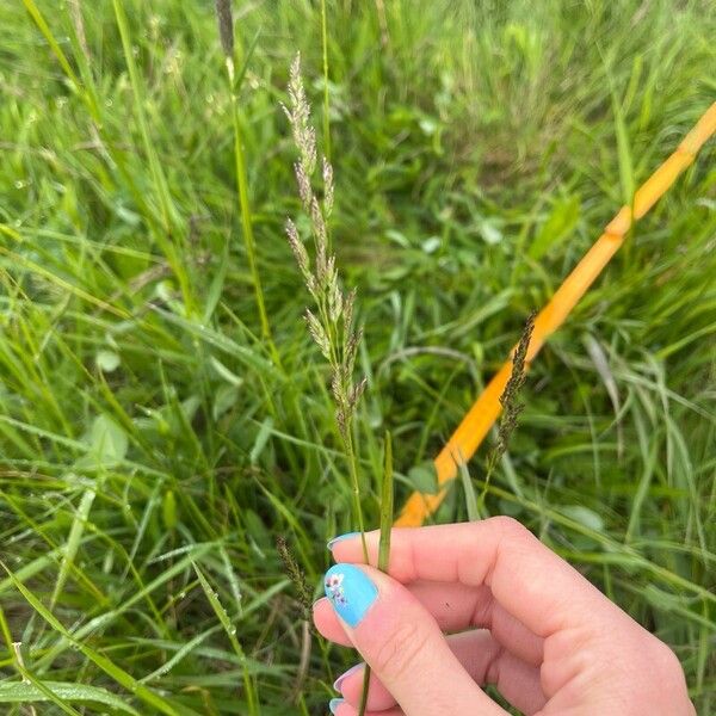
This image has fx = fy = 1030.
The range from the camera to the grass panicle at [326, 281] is 11.1 inches.
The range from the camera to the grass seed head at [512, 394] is 12.0 inches.
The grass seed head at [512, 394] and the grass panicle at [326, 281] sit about 2.6 inches from each other.
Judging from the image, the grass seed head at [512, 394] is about 2.0 inches long.
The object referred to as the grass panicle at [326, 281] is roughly 5.4 inches long.
